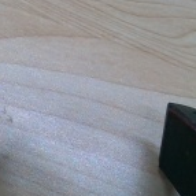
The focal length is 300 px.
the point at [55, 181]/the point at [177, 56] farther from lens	point at [177, 56]
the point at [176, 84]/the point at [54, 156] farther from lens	point at [176, 84]
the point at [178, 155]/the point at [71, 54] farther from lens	point at [71, 54]
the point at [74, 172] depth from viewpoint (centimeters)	10.9
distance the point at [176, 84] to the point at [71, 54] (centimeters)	4.8
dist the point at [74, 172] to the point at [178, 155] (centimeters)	3.9
